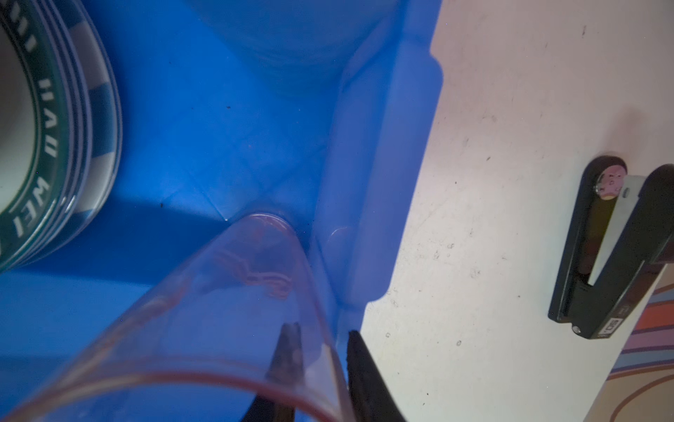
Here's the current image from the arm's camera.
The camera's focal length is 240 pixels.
Operator: Left/right offset of the black stapler with respect to the end effector?
Robot: 0.242 m to the right
Operator: After a 0.053 m push forward along its pointing axis, is the end effector still shy of the black stapler? Answer yes or no.
Robot: yes
